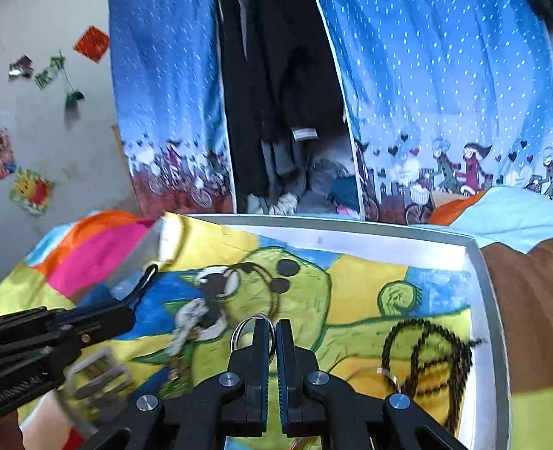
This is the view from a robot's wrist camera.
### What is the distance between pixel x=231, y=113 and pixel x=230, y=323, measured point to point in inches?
30.1

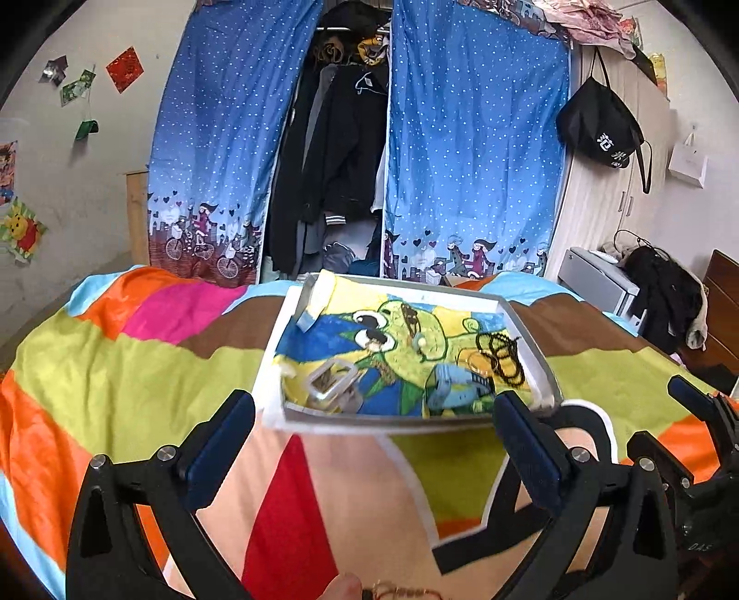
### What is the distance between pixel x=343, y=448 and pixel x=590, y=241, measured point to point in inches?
49.6

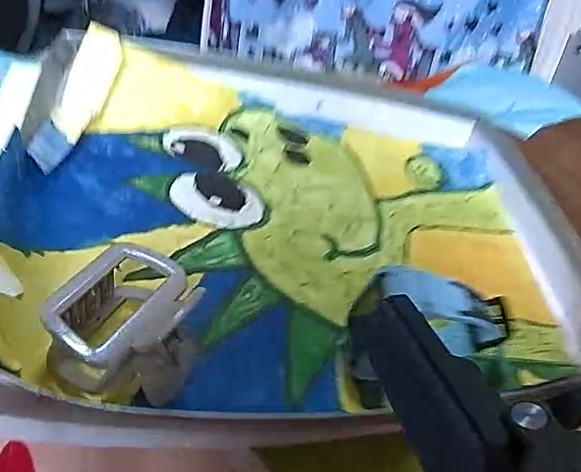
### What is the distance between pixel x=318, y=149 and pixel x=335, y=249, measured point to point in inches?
3.7

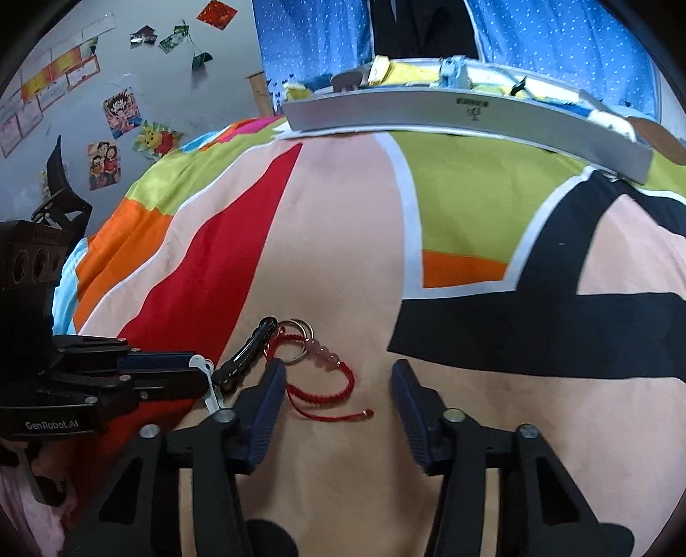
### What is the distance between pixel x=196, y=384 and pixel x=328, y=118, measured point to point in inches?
9.4

